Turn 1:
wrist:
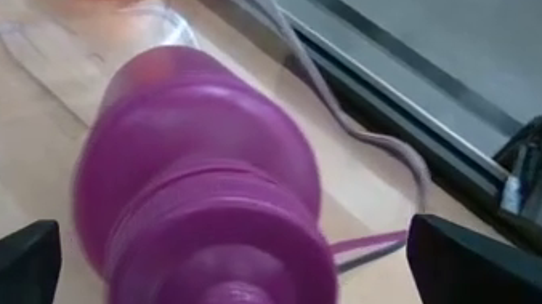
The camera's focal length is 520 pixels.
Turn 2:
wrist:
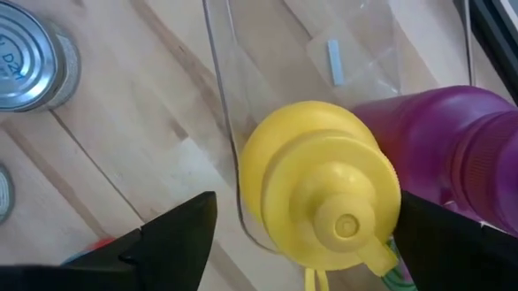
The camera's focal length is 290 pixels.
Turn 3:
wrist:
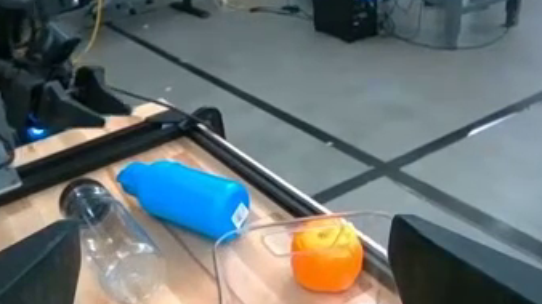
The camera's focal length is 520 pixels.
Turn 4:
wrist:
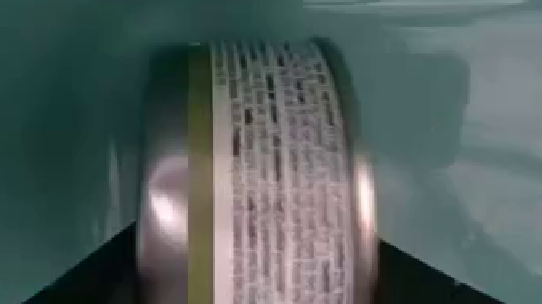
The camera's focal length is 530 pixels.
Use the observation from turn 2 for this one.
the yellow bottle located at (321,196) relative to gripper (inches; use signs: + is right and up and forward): (0.1, 0.6, -0.8)
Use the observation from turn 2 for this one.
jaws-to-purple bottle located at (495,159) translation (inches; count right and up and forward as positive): (2.6, 0.8, 0.0)
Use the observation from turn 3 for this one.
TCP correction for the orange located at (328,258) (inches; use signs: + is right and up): (4.7, -8.6)
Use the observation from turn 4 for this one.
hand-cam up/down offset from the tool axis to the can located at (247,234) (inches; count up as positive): 0.8
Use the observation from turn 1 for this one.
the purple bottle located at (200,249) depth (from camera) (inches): 3.9
